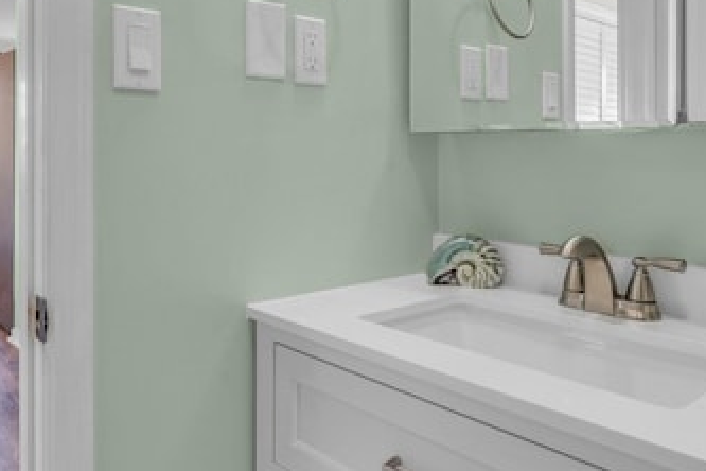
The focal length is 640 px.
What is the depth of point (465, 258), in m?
1.285
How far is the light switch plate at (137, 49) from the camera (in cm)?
98.8
